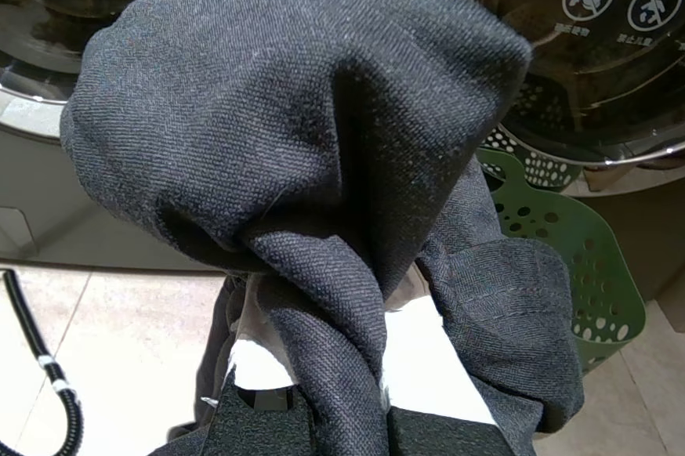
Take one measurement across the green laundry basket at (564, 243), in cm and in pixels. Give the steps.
True size ≈ 27.7 cm
Edge pixels: (514, 156), (623, 345)
Size in the image = sqrt((623 - 514)^2 + (345 - 156)^2) = 218 px
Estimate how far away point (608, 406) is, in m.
0.84
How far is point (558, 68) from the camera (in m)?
0.61
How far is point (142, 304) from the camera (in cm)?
90.5
